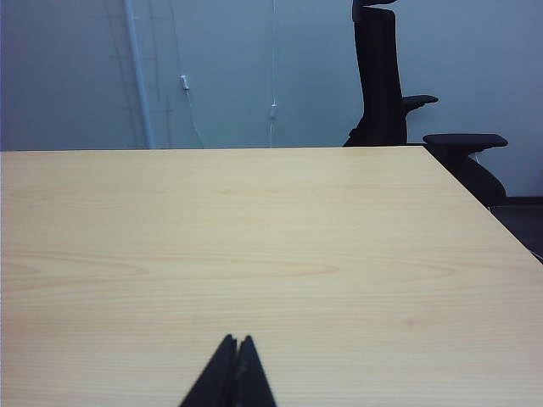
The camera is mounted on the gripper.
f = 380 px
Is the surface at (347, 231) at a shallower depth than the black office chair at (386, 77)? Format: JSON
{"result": true}
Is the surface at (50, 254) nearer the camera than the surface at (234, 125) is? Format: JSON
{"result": true}
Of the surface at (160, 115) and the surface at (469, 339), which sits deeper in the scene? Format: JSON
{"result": "surface at (160, 115)"}
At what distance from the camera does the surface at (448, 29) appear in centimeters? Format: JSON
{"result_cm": 168.1}
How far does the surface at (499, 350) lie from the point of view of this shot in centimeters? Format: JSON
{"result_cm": 29.6}
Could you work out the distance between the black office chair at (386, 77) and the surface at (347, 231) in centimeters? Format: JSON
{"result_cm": 89.3}
